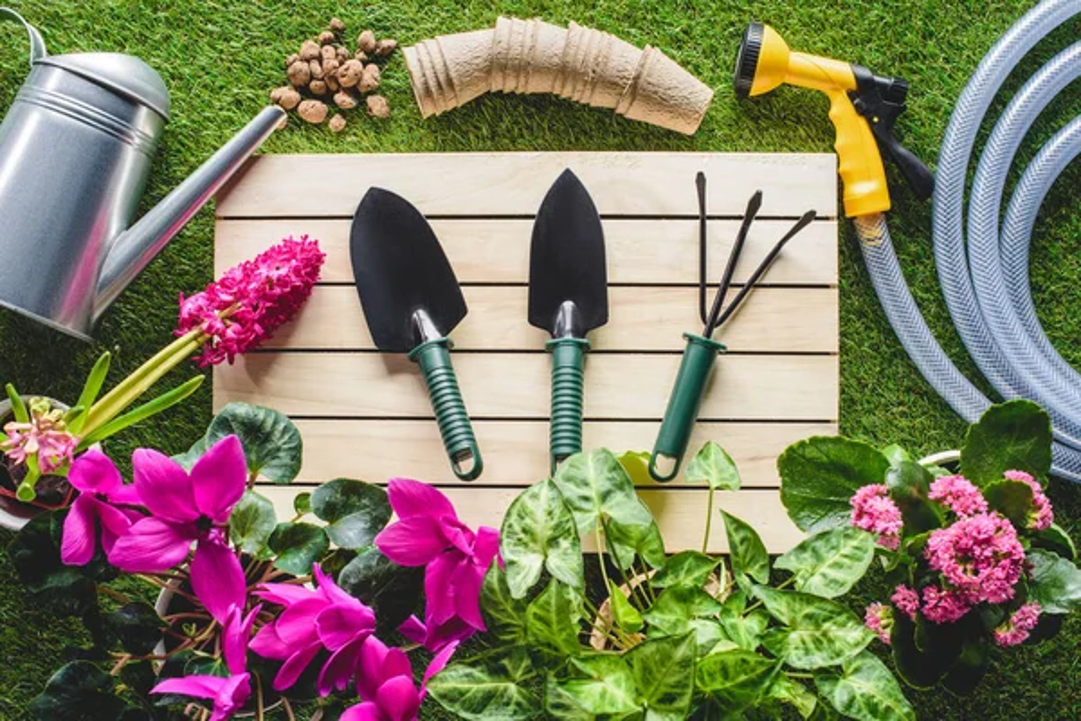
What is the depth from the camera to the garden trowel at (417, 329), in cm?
109.1
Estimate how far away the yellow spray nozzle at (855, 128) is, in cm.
113.0
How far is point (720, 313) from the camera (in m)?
1.055
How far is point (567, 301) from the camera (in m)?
1.085
